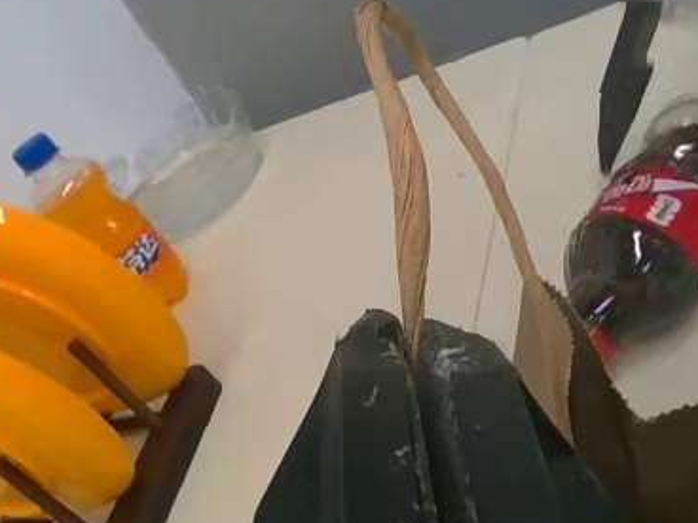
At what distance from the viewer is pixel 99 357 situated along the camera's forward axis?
386mm

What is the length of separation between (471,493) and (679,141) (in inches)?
11.94

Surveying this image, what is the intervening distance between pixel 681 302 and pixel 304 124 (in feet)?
1.51

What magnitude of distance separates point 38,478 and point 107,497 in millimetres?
45

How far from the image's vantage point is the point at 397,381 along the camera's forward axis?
7.5 centimetres

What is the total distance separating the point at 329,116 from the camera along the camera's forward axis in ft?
2.25

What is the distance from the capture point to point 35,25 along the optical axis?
0.68 m

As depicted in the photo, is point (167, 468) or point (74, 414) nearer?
point (74, 414)

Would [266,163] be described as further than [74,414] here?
Yes

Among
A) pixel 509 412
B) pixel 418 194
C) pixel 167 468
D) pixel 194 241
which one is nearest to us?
pixel 509 412

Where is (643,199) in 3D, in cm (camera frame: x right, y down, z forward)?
(11.8, -2.4, 30.1)

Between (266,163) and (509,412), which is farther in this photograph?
(266,163)

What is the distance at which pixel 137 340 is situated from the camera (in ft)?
1.26

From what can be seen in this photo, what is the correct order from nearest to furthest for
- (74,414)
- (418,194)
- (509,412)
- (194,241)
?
(509,412)
(418,194)
(74,414)
(194,241)

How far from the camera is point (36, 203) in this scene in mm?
505

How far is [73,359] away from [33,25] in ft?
1.36

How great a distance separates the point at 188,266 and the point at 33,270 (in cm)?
24.7

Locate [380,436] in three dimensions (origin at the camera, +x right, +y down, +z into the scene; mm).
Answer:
(3, 16, 67)

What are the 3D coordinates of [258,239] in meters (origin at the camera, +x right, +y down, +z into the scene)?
(-0.068, -0.015, 0.567)

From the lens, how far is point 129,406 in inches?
15.99

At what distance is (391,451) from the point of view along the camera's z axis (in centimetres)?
6.6

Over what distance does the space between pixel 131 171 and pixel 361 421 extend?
699mm

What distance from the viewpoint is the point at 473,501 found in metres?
0.06
